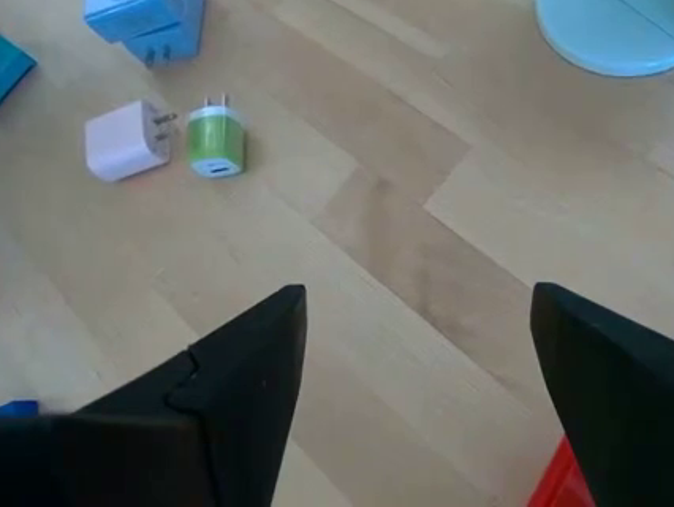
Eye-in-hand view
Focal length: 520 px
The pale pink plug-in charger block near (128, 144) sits 11.0 inches from the gripper's fingertips.
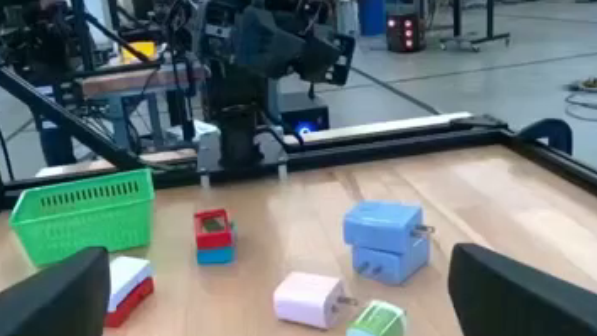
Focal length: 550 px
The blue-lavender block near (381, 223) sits 14.2 inches from the gripper's fingertips.
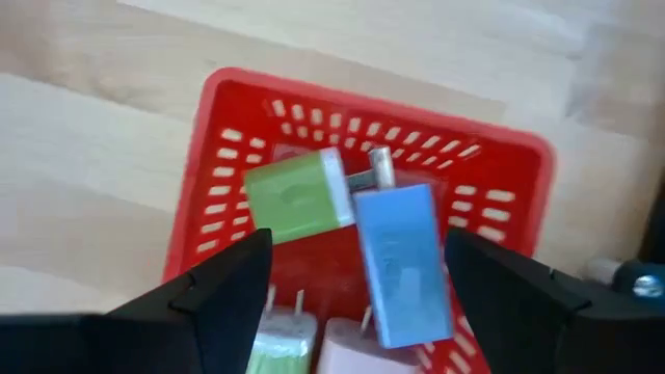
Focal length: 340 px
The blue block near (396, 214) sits 0.6 inches from the gripper's fingertips.
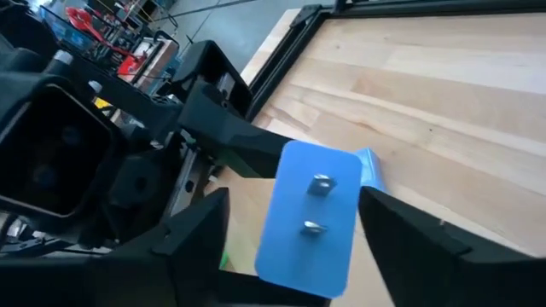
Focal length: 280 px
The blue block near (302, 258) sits 1.0 inches from the gripper's fingertips.
